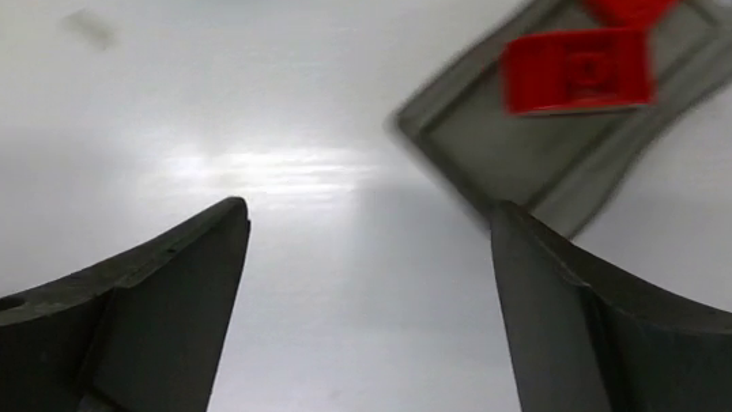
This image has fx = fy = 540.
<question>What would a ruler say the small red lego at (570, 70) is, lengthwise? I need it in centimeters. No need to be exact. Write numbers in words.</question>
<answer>six centimetres</answer>
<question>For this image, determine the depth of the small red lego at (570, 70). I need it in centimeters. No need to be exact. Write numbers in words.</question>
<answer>twenty-two centimetres</answer>
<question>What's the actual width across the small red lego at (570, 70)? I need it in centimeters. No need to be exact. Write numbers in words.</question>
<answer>three centimetres</answer>
